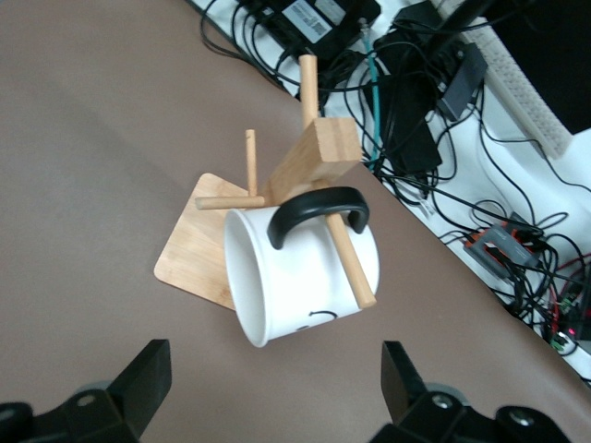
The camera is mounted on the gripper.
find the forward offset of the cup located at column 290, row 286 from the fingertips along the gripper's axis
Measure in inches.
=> About 2.0 in
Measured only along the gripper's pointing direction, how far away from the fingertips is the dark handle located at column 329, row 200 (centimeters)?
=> About 4.2 cm
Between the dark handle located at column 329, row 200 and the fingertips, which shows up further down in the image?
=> The fingertips
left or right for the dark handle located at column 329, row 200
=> Right
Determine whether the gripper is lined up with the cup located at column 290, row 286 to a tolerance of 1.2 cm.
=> No
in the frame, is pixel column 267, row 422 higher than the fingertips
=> No
